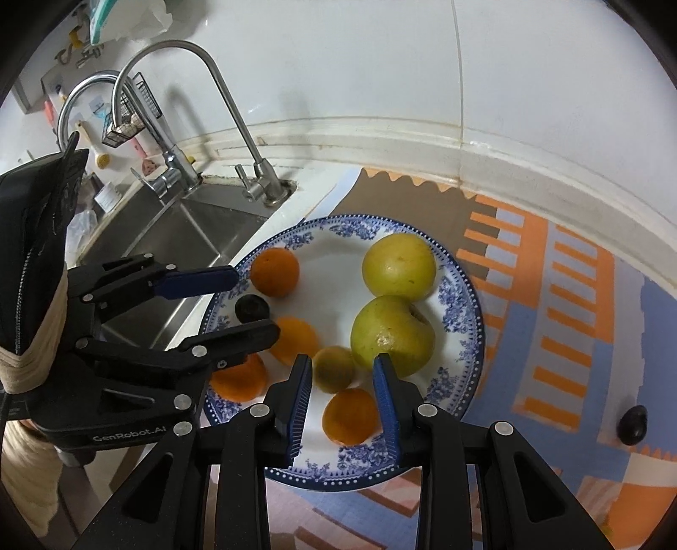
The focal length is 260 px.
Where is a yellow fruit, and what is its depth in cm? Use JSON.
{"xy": [398, 266], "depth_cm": 15.5}
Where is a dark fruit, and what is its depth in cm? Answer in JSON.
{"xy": [252, 308], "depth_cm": 18.5}
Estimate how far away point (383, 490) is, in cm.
12.2
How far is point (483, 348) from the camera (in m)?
0.143
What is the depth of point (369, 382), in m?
0.154
